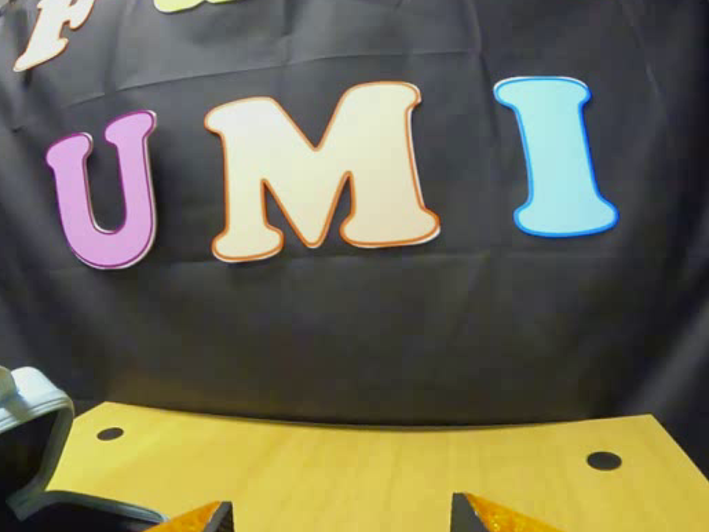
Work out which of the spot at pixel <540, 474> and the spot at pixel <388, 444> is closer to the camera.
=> the spot at pixel <540, 474>
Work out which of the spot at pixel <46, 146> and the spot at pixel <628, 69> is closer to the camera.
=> the spot at pixel <628, 69>
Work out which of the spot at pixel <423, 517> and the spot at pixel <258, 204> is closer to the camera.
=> the spot at pixel <423, 517>
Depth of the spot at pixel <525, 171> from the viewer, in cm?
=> 64.0cm
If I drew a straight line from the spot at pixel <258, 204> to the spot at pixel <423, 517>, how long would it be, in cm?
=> 56.1cm
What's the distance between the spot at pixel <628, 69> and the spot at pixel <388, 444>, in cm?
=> 85.0cm
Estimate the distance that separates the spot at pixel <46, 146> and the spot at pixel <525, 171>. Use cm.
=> 89.6cm
